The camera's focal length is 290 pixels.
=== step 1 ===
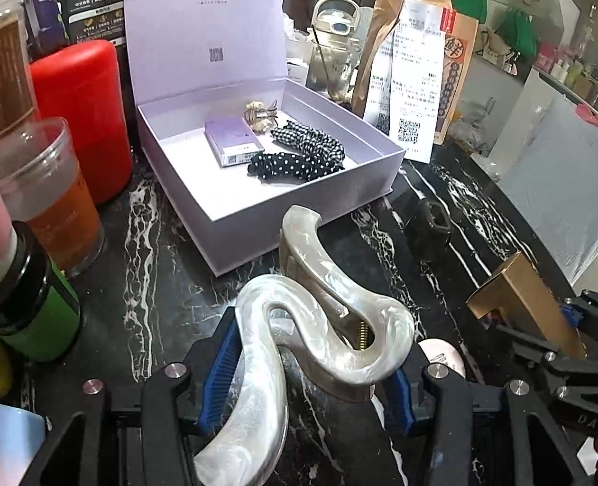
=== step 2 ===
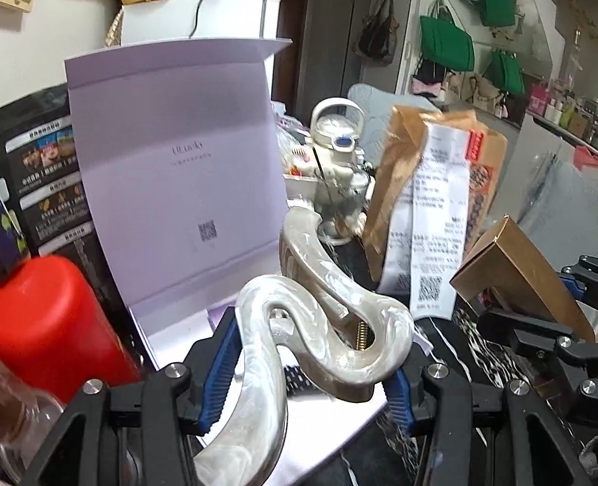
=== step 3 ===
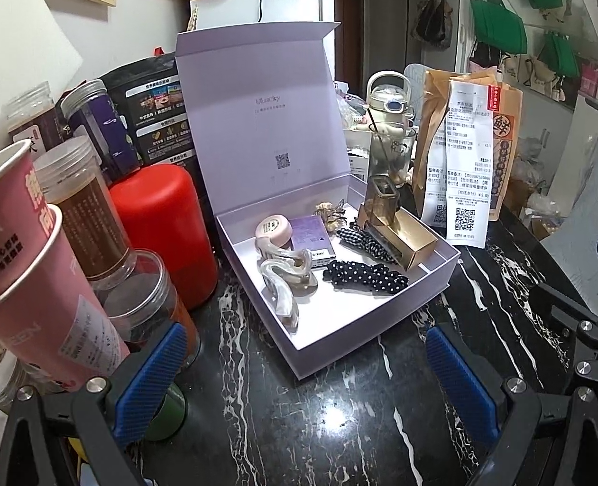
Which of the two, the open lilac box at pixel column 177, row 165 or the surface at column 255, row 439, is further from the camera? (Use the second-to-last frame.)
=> The open lilac box at pixel column 177, row 165
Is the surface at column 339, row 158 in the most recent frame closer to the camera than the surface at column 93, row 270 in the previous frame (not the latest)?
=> No
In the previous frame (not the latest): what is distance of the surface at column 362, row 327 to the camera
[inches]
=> 3.9 inches
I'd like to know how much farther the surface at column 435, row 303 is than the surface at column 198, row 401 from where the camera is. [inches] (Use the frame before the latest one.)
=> 11.1 inches
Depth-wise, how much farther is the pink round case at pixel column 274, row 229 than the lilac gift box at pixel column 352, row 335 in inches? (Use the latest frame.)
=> 4.8 inches
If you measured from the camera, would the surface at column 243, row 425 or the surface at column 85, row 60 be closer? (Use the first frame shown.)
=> The surface at column 243, row 425
